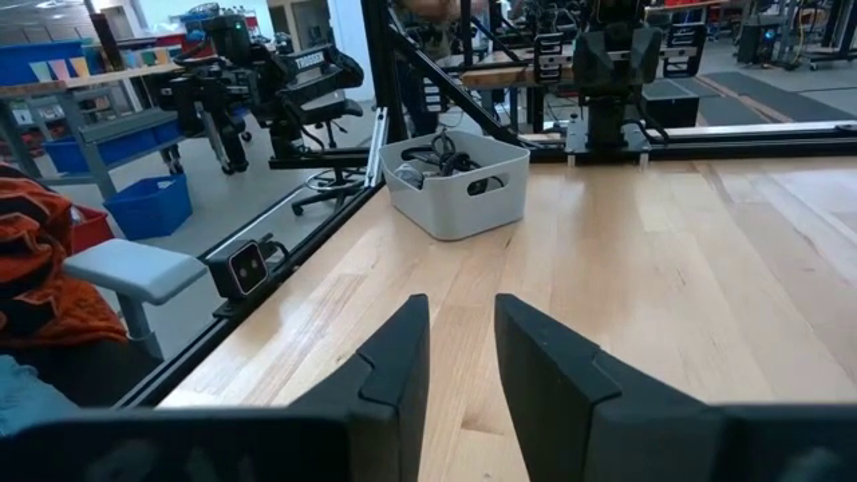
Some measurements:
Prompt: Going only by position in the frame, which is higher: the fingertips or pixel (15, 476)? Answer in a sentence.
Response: In the frame, the fingertips appear higher than pixel (15, 476).

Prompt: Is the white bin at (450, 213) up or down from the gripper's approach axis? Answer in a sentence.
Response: For pointing at the white bin at (450, 213), the required vertical shift in the tool frame is down.

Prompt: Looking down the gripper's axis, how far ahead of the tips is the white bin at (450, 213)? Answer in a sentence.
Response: Ignoring sideways offset, the white bin is ahead of the fingertips along the approach axis by 14.8 in.

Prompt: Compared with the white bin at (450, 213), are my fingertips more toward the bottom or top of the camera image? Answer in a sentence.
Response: The fingertips are nearer the bottom of the camera image than the white bin at (450, 213).

